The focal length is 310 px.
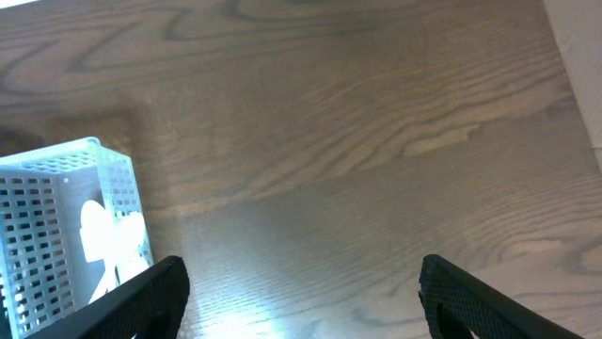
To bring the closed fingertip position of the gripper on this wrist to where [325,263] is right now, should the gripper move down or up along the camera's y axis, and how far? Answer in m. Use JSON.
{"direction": "down", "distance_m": 0.095}

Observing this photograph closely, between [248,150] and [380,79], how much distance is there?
214 millimetres

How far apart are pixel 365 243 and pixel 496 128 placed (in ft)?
0.830

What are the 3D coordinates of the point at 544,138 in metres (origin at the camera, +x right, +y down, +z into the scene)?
(0.358, -0.042, 0.440)

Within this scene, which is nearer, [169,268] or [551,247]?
[169,268]

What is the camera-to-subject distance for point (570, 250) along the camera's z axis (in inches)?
16.87

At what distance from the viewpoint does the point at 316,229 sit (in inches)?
16.57

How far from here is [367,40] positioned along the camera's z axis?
0.443 m

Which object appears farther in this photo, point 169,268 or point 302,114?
point 302,114

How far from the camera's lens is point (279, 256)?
41.7 centimetres

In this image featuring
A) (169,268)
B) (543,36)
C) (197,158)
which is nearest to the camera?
(169,268)

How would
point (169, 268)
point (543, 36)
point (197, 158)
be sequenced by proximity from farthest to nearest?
point (543, 36)
point (197, 158)
point (169, 268)

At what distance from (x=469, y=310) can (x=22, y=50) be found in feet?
1.938

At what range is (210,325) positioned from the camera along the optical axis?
1.335ft

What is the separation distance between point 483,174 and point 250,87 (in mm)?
355

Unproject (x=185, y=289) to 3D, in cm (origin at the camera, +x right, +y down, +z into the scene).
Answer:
(-3.5, 3.8, 9.6)

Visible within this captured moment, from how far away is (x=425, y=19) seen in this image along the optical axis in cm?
44.9

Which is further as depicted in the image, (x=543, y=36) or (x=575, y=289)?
(x=543, y=36)

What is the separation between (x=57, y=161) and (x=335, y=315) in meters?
0.398

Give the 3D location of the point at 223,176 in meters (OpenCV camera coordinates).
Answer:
(-0.103, 0.012, 0.422)

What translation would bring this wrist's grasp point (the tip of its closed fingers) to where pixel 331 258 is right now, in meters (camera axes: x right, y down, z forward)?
(0.046, 0.089, 0.324)

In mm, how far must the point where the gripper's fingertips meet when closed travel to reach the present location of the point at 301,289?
345

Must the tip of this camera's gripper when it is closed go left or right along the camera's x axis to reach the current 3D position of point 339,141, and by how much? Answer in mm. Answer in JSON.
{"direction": "right", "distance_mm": 58}

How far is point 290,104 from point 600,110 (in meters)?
0.455

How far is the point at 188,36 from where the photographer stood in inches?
17.15

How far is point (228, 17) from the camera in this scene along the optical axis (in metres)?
0.439

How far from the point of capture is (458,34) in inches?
17.66
